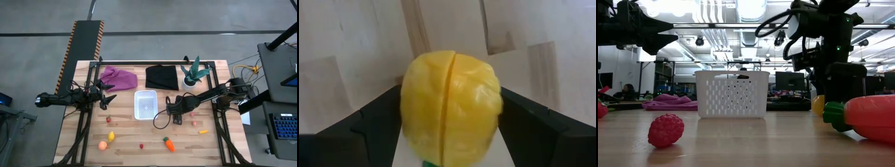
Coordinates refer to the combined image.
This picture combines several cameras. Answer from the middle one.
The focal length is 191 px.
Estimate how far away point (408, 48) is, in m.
0.11
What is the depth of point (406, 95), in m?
0.09
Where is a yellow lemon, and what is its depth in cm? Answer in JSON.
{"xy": [450, 109], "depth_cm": 7.9}
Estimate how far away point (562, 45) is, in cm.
11.7
